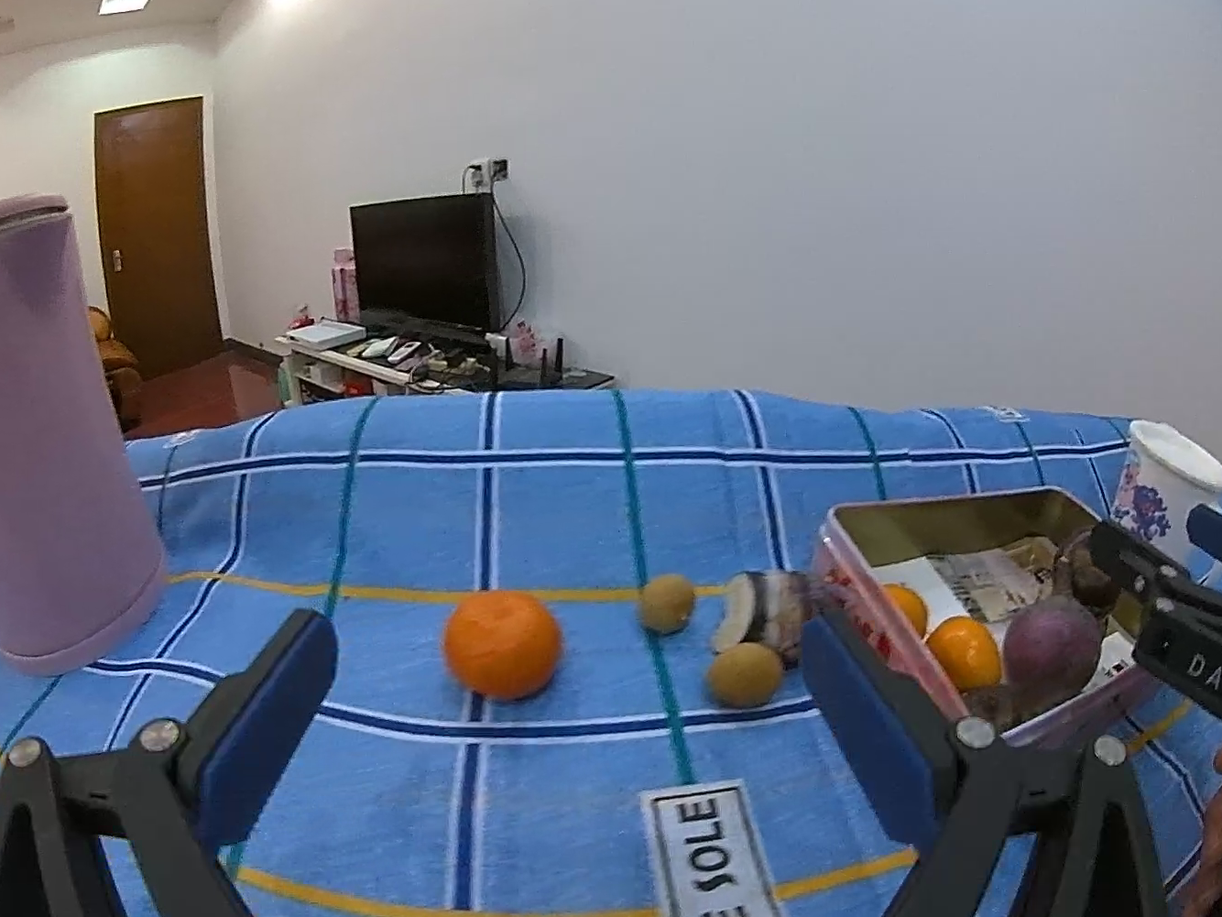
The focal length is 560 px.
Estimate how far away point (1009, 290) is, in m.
0.89
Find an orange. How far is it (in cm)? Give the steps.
Location: (502, 640)
Edges: (446, 624), (558, 661)
Size in pixels = sqrt((558 - 446)^2 + (661 - 624)^2) = 118 px
Actual size: about 4.6 cm
Distance from the camera = focal length * actual size / size in pixels = 560 * 4.6 / 118 = 21.8 cm
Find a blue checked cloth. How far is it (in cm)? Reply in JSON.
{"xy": [446, 852], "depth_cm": 14.6}
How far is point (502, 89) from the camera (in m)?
1.52
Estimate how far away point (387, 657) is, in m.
0.23
